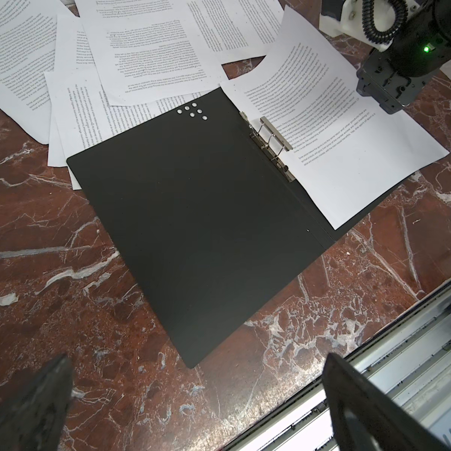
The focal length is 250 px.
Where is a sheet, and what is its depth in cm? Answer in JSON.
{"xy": [154, 57], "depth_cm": 45.1}
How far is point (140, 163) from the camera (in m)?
0.37
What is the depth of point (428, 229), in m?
0.39
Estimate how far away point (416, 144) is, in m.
0.45
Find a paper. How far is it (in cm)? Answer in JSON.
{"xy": [359, 149], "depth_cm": 42.8}
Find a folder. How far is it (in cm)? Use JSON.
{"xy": [214, 224], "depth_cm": 34.9}
